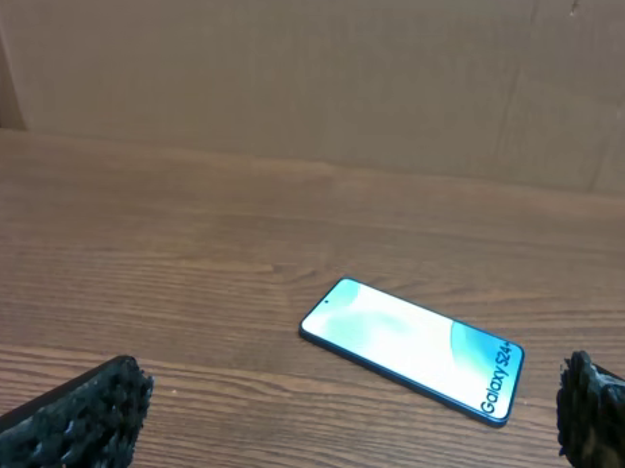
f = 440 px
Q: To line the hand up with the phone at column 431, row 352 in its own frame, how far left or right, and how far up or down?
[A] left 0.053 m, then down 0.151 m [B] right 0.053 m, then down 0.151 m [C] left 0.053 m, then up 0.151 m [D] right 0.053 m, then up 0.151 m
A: B
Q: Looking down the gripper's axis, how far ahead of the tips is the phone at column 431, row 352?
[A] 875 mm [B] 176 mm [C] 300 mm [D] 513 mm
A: B
